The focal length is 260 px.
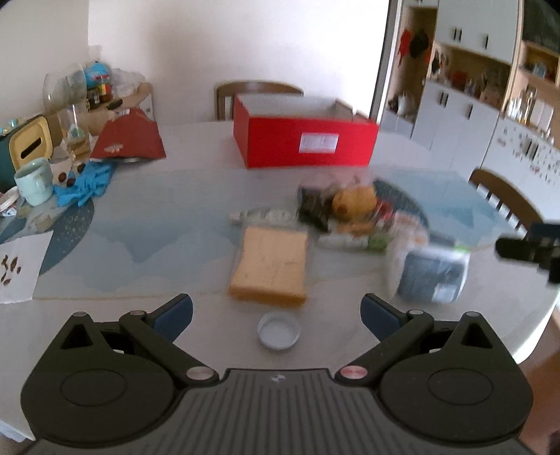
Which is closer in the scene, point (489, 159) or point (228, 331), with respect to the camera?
point (228, 331)

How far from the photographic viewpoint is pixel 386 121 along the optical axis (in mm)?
2937

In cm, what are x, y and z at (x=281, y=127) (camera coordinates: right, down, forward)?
(0.9, -19.2, 44.9)

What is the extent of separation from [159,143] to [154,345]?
0.591m

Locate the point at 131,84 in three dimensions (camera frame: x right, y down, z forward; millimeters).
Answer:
(-695, -713, 962)

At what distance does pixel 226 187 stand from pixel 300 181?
0.137 meters

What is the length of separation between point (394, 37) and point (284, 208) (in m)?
3.328

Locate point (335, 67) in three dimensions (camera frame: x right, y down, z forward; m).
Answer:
(0.330, -0.939, 1.245)

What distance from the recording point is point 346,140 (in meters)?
0.501

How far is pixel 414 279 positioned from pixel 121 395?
0.299 meters

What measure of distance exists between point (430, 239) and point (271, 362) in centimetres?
22.1

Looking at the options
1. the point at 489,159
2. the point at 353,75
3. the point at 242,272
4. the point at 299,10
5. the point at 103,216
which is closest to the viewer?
the point at 242,272

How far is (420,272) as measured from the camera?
270 millimetres

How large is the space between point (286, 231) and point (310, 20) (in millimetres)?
1327

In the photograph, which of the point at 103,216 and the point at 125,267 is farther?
the point at 103,216

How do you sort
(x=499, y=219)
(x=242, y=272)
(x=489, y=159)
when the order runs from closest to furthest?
(x=242, y=272) → (x=499, y=219) → (x=489, y=159)

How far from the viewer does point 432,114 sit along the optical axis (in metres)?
2.183

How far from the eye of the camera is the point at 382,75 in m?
2.710

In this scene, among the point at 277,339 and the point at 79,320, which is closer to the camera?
the point at 79,320

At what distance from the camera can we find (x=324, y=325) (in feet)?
0.845

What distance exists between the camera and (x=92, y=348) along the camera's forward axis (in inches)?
2.37

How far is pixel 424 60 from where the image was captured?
227.8cm

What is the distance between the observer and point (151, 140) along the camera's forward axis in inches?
21.22
